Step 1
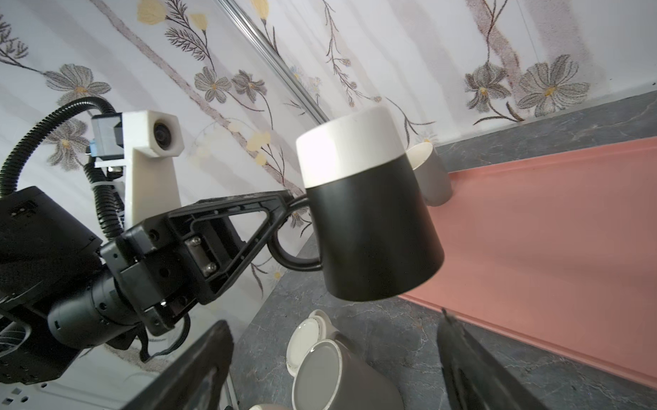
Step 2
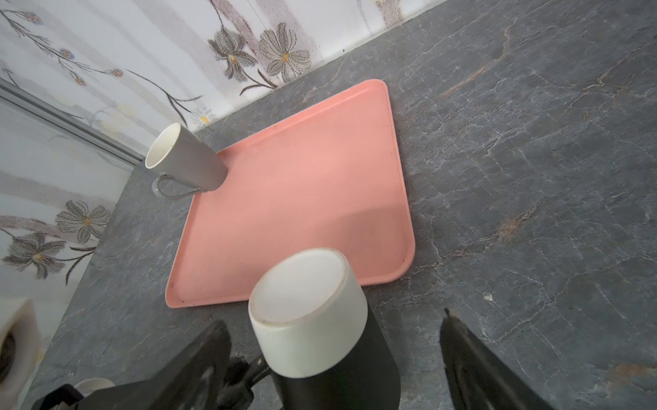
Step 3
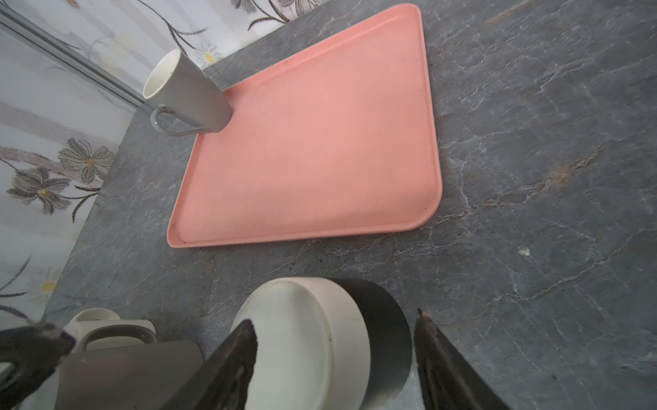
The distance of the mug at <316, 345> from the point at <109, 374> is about 21.1 centimeters.
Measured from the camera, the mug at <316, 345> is 11.0 centimeters away.
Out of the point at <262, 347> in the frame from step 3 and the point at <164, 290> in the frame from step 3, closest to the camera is the point at <262, 347> in the frame from step 3.
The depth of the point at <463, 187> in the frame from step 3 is 19.7 centimeters.
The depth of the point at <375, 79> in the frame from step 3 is 27.7 centimeters.
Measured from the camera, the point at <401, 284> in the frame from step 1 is 13.8 centimeters away.
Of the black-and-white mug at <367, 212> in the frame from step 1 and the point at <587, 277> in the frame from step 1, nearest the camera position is the black-and-white mug at <367, 212> in the frame from step 1.
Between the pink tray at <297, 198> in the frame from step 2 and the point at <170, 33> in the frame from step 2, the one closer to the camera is the pink tray at <297, 198> in the frame from step 2.
